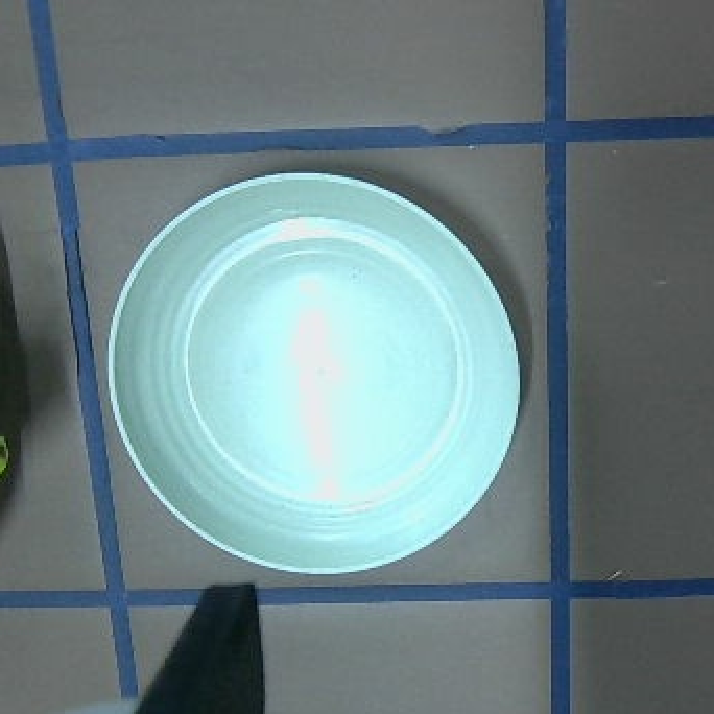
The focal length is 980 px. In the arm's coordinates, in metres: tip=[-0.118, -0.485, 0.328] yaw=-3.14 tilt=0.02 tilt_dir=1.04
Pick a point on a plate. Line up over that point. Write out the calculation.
Plate: pixel (314, 376)
Going straight down, the gripper lands at: (528, 294)
Gap right in the image ≈ -0.106 m
Gap up in the image ≈ -0.039 m
Image right, in the arm's axes = (cos(yaw), sin(yaw)) = (cos(-3.14), sin(-3.14)) = (-1.000, -0.002)
Image up, in the arm's axes = (-sin(yaw), cos(yaw)) = (0.002, -1.000)
Move = gap right × image right + gap up × image up = -0.106 × (-1.000, -0.002) + (-0.039) × (0.002, -1.000) = (0.106, 0.039) m
Target = tip + move = (-0.118, -0.485) + (0.106, 0.039) = (-0.012, -0.446) m
Distance to move = √(0.106² + 0.039²) = 0.113 m
Already lined up (within 0.02 m)? 0.113 ≥ 0.02, so no
